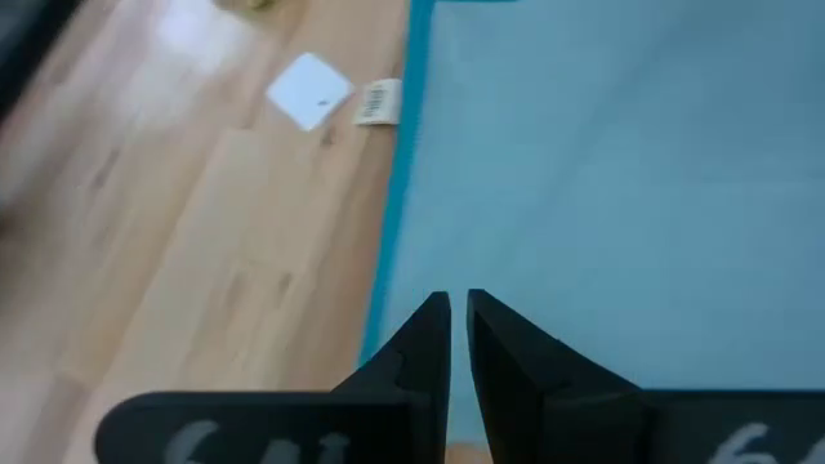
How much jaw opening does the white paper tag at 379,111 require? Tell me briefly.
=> The white paper tag at 379,111 is roughly 2.0cm across.
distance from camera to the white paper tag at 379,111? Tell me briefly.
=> The range from the camera to the white paper tag at 379,111 is 20.5cm.
